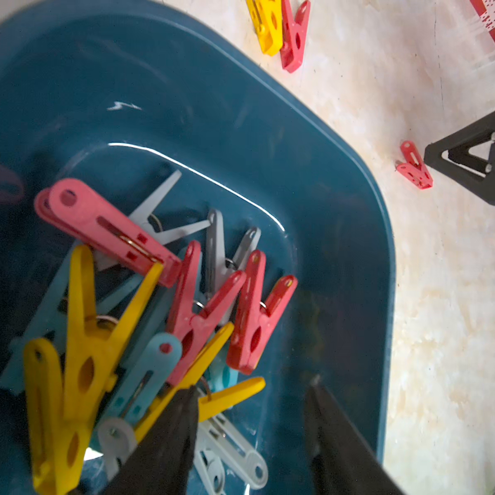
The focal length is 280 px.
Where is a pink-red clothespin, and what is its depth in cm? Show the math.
Pixel: (411, 169)
Edges: (400, 148), (423, 189)
Apparent size = √((423 - 400)² + (189 - 148)²) = 47 px
Actual size ≈ 4.6 cm
Distance = focal length × actual size / apparent size = 280 × 4.6 / 47 = 27.4 cm
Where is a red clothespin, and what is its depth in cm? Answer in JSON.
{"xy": [255, 322], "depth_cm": 13.6}
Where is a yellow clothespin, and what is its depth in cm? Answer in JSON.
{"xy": [271, 19], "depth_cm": 18.2}
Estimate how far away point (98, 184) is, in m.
0.121
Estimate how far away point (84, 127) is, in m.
0.112
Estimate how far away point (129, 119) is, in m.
0.118
